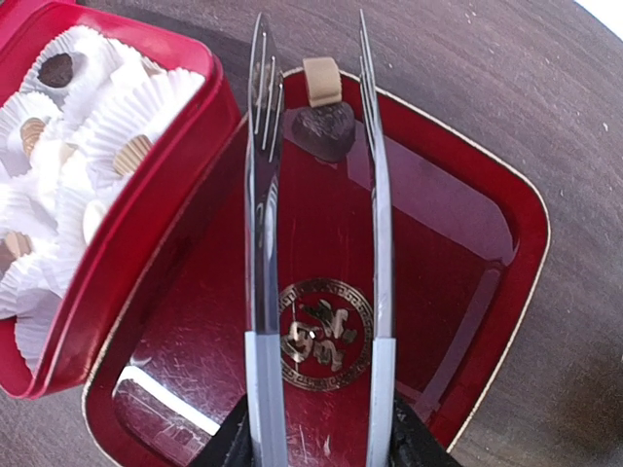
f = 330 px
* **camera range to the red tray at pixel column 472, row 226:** 6 in
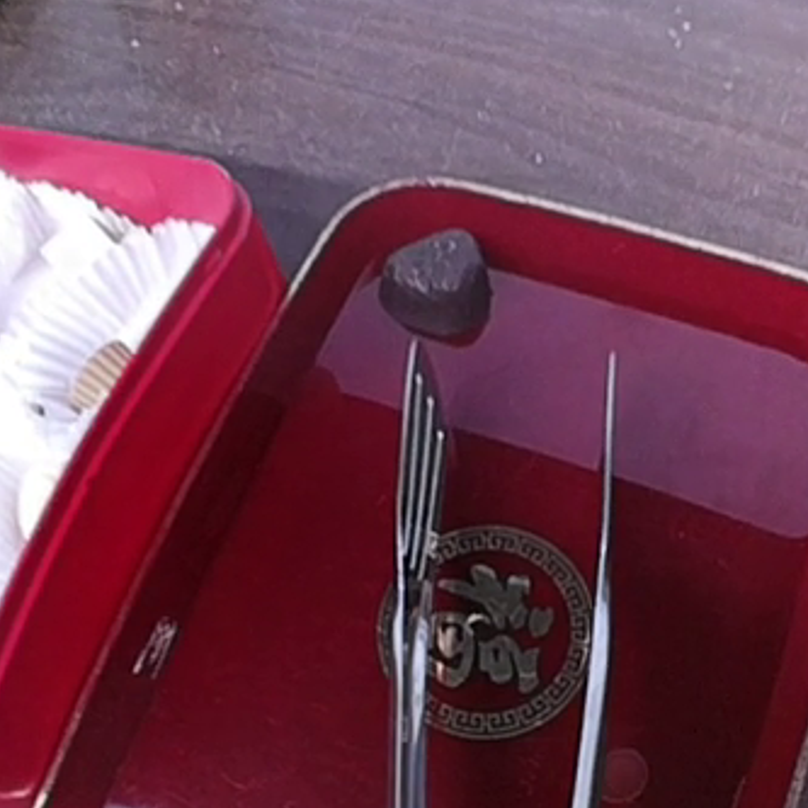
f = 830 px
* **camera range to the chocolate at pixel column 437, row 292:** 9 in
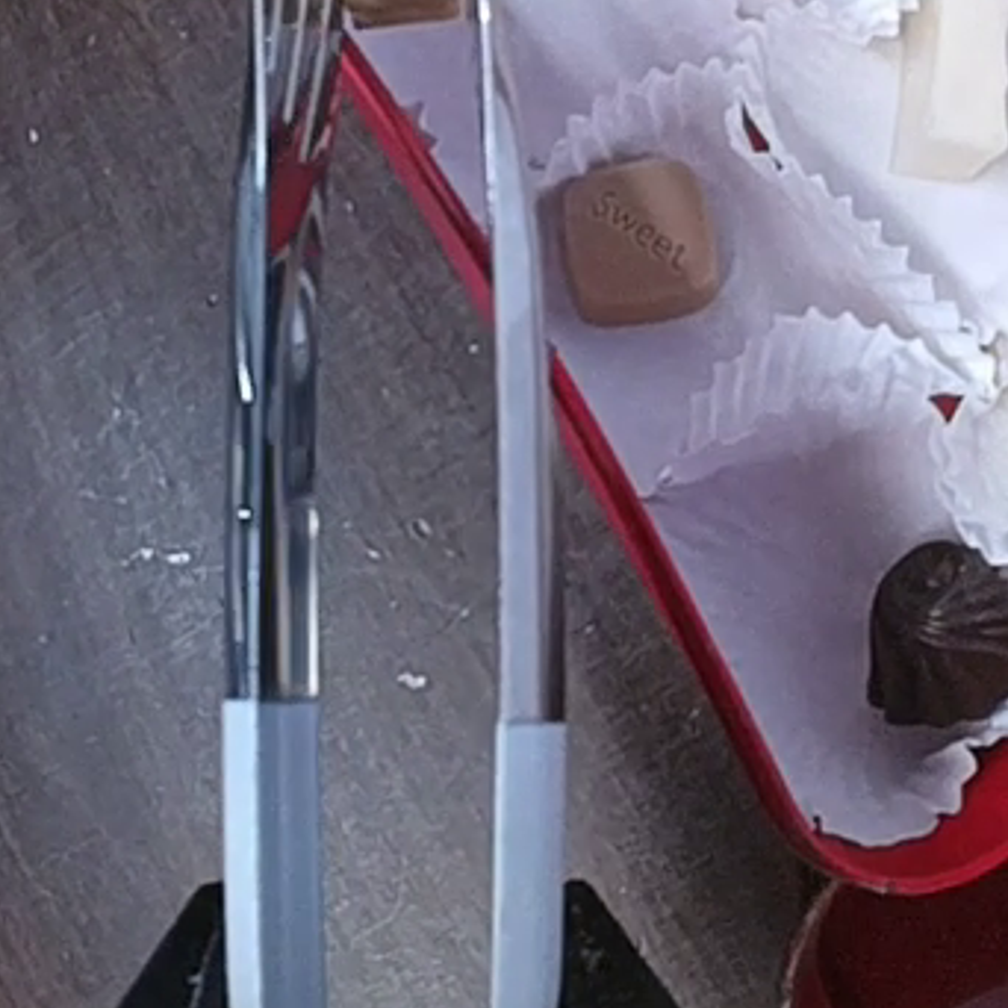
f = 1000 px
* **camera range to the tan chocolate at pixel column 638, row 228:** 6 in
